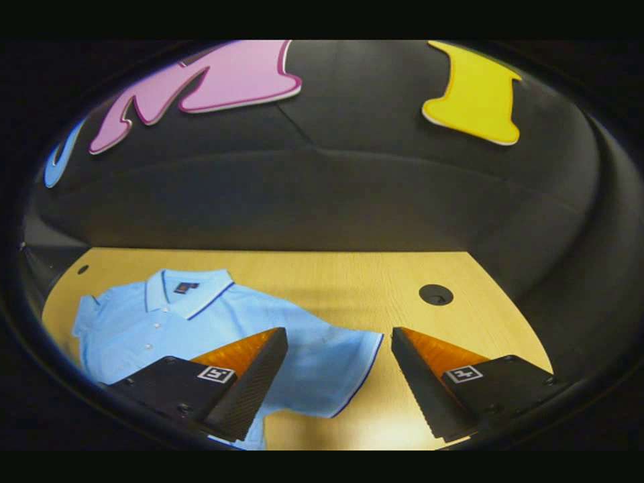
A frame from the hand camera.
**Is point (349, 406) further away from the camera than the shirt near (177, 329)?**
Nope.

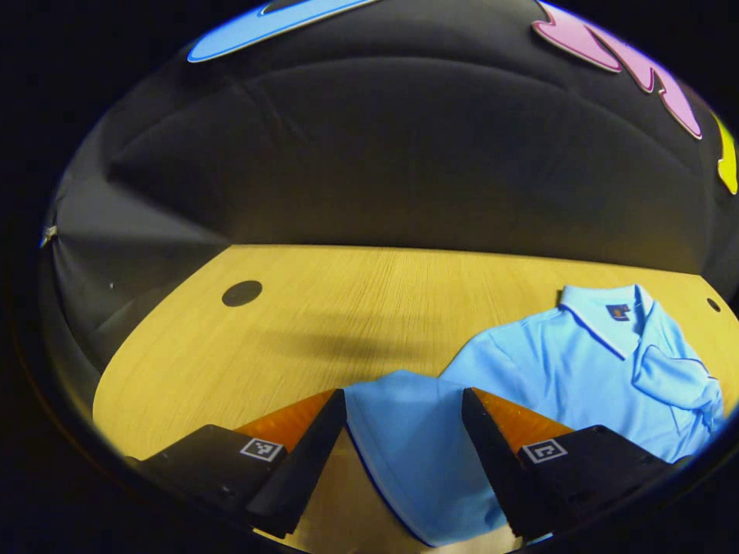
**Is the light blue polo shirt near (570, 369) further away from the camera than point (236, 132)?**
Nope.

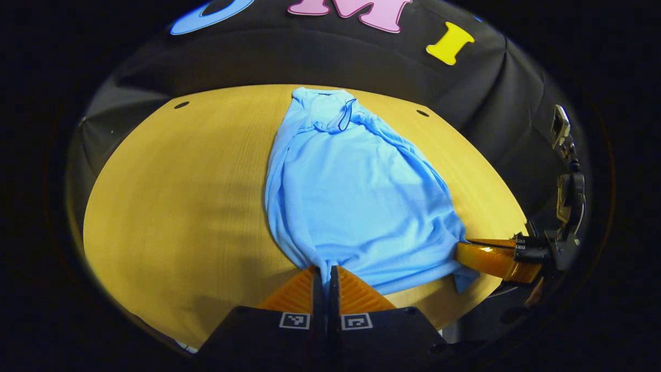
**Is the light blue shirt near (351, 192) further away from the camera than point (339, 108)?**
Nope.

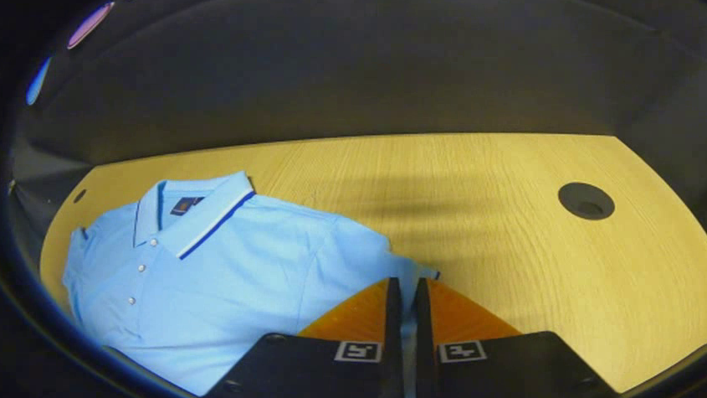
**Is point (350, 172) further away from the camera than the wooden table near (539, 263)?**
Yep.

